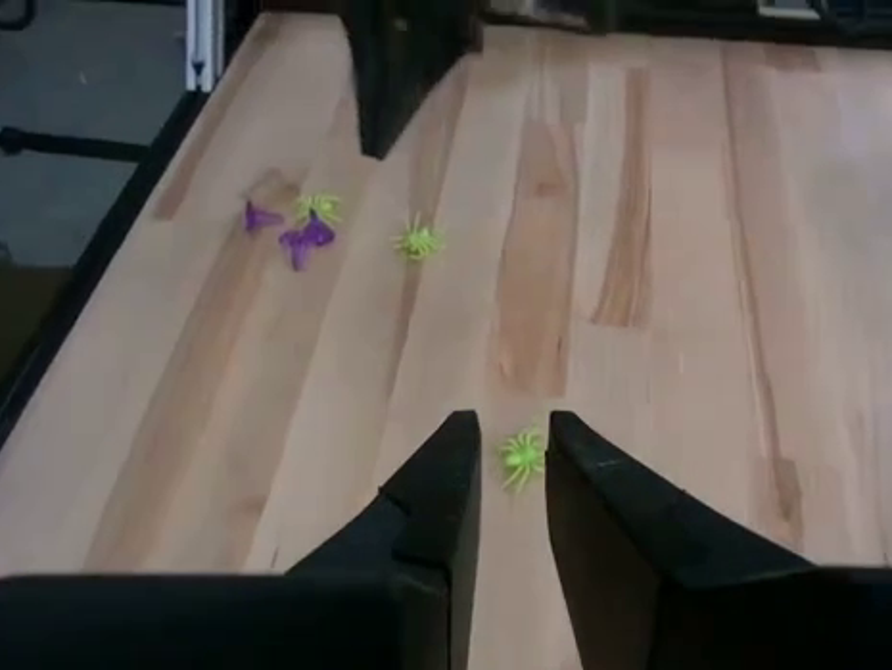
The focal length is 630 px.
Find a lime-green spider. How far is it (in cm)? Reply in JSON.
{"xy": [520, 452], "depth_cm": 29.8}
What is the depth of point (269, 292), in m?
0.354
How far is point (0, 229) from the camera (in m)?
1.557
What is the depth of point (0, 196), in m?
1.623
